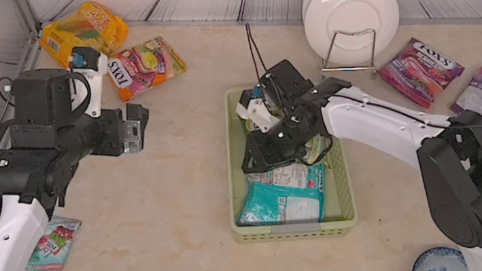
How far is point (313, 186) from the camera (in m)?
0.934
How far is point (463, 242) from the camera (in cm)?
56.0
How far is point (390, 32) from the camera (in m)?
1.076
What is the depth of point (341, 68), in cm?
112.8
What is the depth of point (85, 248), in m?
0.885
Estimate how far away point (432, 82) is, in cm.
110.0
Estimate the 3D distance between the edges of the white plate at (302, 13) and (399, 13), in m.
0.199
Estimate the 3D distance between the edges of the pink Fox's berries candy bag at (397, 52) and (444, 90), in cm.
12.6
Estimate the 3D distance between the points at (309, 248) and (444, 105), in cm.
42.8
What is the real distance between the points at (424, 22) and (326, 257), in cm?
64.9
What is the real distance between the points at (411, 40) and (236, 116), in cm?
49.9
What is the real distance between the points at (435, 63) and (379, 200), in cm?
34.9
